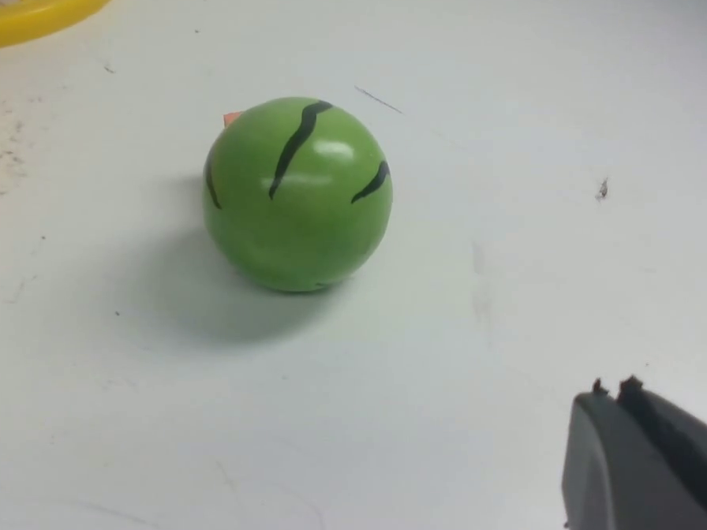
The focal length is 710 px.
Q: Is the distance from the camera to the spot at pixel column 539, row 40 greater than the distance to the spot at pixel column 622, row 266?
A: yes
